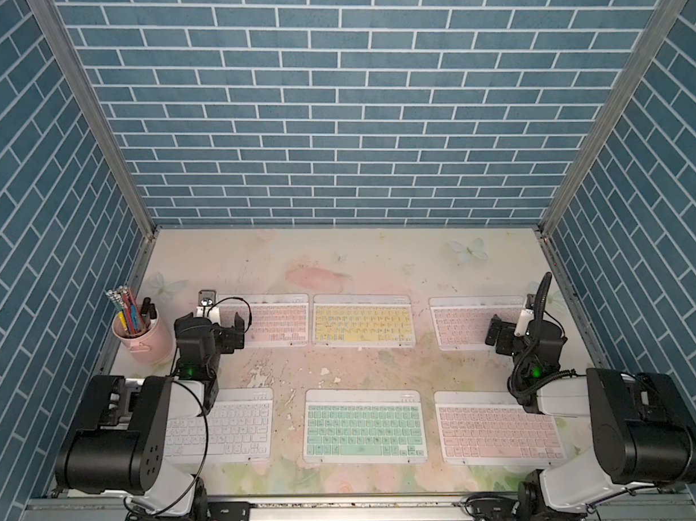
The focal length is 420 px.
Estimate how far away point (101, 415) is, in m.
0.48
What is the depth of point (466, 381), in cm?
93.5
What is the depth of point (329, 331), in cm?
100.9
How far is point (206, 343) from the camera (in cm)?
74.3
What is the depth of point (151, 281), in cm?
110.9
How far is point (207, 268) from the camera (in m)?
1.14
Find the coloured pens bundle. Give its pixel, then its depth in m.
(134, 320), 0.883 m
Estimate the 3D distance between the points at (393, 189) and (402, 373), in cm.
50.6
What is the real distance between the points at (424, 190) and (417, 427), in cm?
63.3
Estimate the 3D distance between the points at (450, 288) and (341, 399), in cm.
42.1
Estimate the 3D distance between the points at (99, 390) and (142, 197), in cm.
81.3
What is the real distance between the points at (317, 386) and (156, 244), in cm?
63.3
